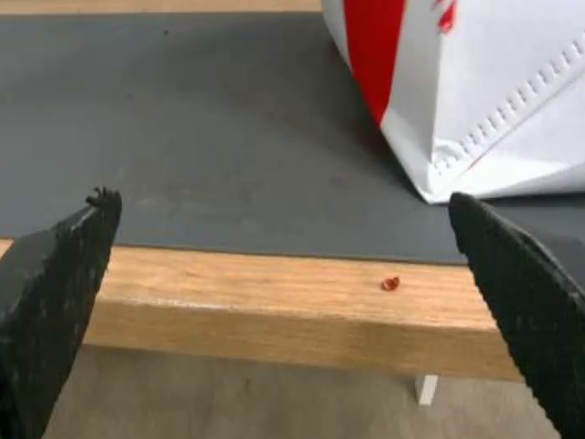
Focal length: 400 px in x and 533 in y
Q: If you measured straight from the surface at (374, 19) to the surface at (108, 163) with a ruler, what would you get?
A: My estimate is 0.185 m.
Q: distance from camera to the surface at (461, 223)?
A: 0.128 m.
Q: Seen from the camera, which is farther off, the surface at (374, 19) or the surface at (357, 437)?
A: The surface at (357, 437) is the farther one.
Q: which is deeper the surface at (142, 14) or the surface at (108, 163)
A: The farther one is the surface at (142, 14).
